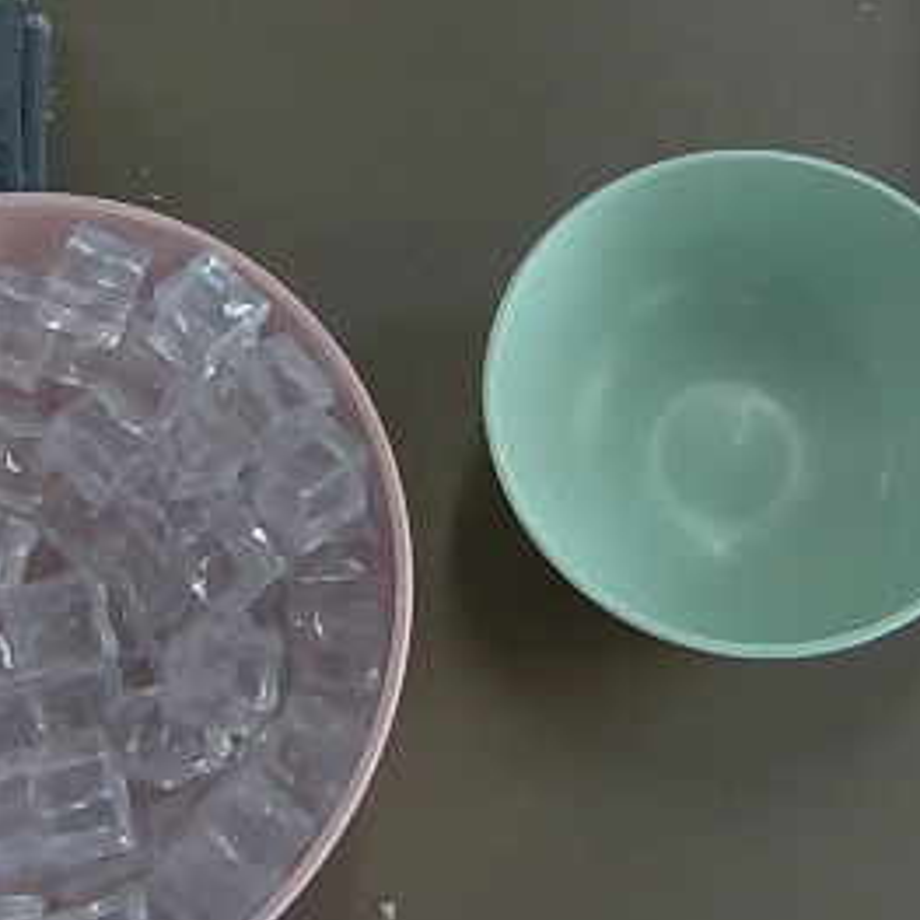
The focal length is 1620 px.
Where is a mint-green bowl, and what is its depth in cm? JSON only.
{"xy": [764, 379], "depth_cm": 45.1}
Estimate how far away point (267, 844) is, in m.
0.353
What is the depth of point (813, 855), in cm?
42.1
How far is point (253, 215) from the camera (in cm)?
50.0
